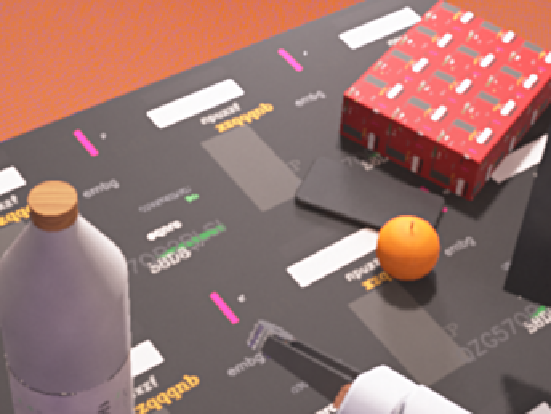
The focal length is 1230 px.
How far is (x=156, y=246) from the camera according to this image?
1200 mm

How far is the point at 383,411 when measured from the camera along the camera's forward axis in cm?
91.0

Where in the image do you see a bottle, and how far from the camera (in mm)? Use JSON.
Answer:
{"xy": [68, 350], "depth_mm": 864}

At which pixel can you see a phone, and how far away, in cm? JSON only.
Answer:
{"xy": [364, 196], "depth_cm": 124.6}

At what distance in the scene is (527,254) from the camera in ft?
3.42

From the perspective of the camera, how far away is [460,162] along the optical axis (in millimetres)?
1234

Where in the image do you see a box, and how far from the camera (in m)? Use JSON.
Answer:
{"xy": [452, 98], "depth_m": 1.281}

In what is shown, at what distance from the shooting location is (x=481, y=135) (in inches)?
49.02

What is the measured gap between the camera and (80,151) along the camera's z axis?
4.202 ft

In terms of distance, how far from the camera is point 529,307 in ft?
3.84
